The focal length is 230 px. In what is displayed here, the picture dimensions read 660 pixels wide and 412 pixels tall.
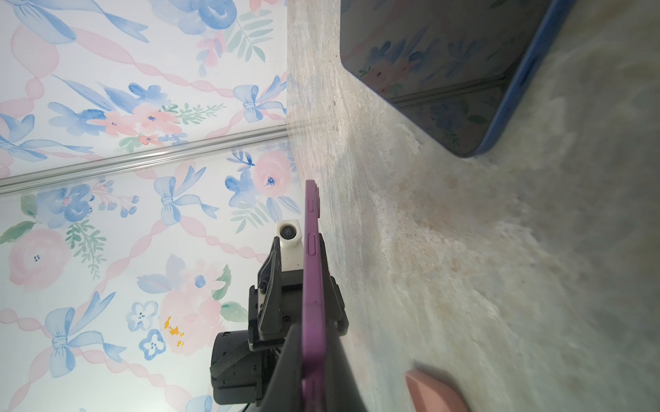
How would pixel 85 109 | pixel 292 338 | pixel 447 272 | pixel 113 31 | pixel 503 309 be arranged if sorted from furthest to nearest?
pixel 85 109 → pixel 113 31 → pixel 447 272 → pixel 503 309 → pixel 292 338

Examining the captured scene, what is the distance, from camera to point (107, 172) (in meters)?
0.660

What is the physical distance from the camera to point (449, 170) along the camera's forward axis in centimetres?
11.9

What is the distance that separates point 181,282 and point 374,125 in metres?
0.638

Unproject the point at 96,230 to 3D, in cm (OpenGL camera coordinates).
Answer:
(-58.6, -6.0, -63.0)

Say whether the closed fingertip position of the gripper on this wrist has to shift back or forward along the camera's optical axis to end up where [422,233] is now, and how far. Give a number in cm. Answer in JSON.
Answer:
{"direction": "forward", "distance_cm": 5.9}

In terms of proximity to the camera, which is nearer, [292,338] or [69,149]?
[292,338]

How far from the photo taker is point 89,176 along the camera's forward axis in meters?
0.655

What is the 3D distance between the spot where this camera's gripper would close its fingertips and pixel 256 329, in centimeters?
15.6

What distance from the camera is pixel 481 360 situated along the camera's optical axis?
0.410 ft

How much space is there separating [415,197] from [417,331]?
0.109 meters

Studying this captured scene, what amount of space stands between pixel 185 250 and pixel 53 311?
0.322 metres

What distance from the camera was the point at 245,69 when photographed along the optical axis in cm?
50.6

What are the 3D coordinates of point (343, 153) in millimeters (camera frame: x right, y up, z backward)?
(36, 57, -267)

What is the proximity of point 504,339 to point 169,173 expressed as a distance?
0.792 meters

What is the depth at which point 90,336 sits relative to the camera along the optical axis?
0.560 metres

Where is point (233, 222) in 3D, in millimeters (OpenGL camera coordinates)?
(-229, -45, -677)

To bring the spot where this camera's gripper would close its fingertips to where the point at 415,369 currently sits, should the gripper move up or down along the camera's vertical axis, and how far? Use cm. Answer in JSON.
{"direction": "down", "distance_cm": 8.3}

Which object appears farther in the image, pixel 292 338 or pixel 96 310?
pixel 96 310

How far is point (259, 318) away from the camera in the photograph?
213 millimetres

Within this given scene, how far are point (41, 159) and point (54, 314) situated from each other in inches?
14.53

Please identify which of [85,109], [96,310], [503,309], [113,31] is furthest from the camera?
[96,310]

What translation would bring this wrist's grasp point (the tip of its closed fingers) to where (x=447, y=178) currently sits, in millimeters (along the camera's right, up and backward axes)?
(72, 64, -26)

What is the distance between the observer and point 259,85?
1.827 ft

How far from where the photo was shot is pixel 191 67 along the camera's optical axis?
46.9 centimetres

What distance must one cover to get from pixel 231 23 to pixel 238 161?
0.371 meters
